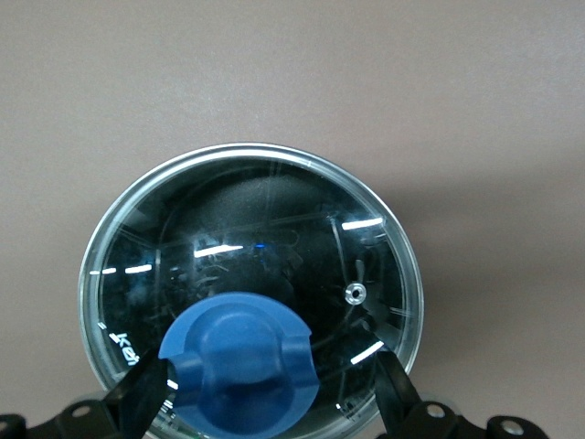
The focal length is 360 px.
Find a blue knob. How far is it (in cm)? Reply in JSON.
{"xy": [240, 361], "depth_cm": 14.0}
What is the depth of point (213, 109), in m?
0.25
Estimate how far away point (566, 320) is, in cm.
28.1
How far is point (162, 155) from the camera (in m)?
0.25
